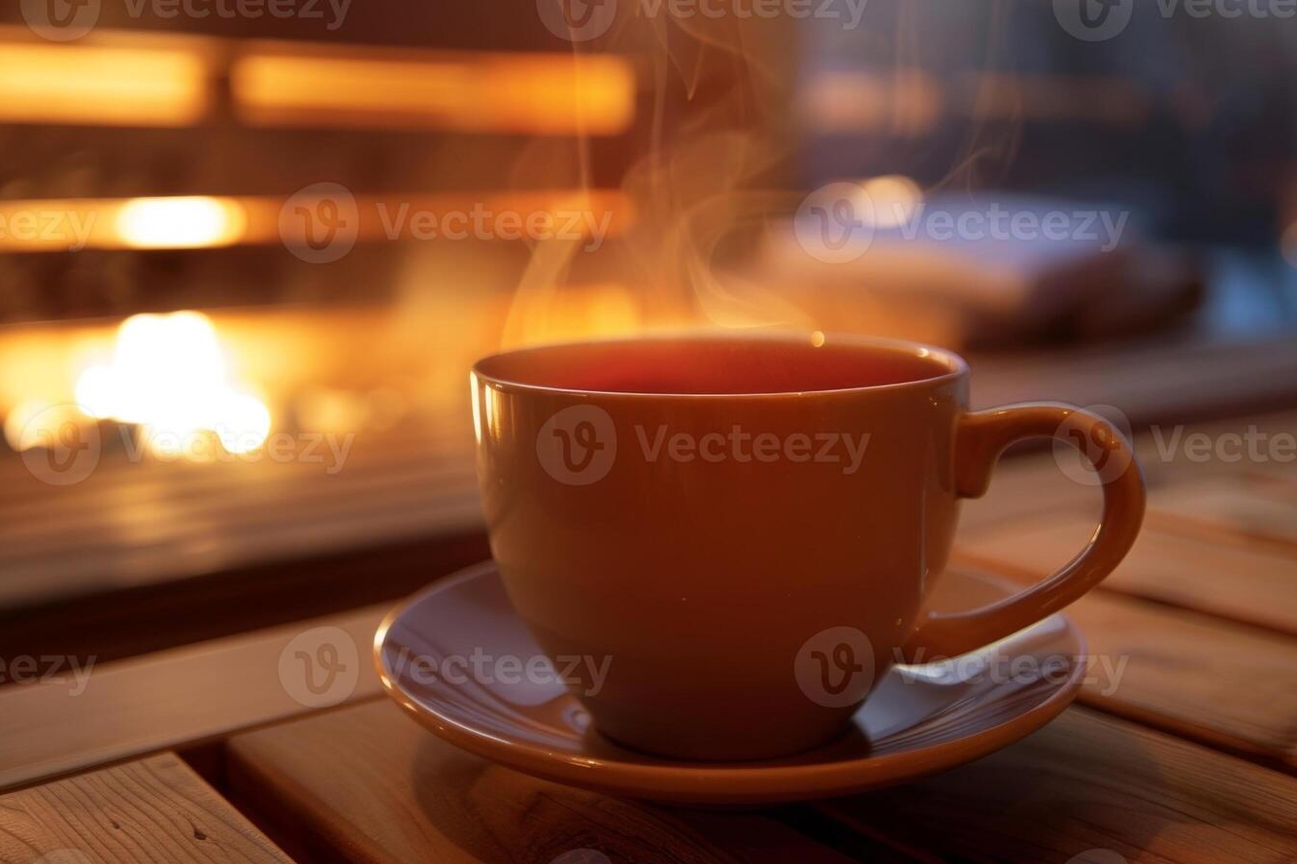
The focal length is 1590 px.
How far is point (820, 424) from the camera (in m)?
0.293
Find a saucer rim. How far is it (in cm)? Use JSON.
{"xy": [725, 775], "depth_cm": 27.8}
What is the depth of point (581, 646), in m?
0.319
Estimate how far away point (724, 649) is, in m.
0.304
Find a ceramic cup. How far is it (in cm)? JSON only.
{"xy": [753, 523], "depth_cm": 29.8}
